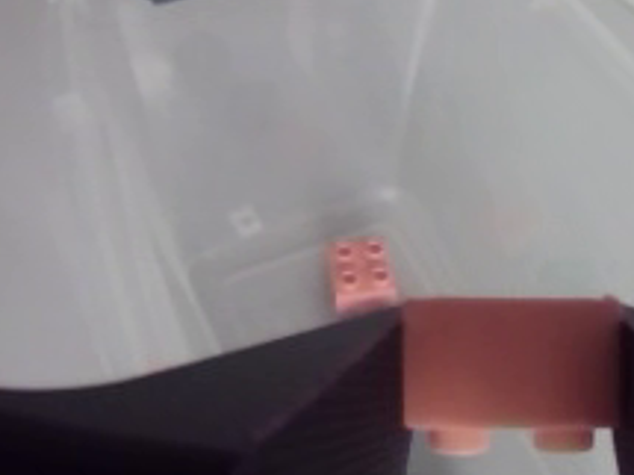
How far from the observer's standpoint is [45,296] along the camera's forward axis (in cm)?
35.9

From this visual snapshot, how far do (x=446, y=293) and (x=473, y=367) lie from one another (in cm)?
26.0

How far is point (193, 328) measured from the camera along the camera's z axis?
35.0 centimetres

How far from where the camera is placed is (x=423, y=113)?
13.06 inches

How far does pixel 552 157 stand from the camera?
0.831 ft

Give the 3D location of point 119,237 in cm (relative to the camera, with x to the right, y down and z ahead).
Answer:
(-5.3, 0.1, 17.2)

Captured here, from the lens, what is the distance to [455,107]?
305mm

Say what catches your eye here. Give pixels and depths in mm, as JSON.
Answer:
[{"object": "salmon brick", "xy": [508, 370], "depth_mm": 100}]

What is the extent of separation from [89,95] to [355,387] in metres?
0.16

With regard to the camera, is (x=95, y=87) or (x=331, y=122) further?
(x=331, y=122)

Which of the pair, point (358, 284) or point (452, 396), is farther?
point (358, 284)

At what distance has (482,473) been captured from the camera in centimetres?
30.6

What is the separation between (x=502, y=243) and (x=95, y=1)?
8.22 inches

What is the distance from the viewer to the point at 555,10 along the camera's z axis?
22.6 centimetres

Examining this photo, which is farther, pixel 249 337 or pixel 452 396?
pixel 249 337

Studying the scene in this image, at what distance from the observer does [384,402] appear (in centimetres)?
9.2

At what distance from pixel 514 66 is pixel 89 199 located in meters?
0.17

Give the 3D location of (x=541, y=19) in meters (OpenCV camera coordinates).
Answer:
(0.083, -0.083, 0.235)
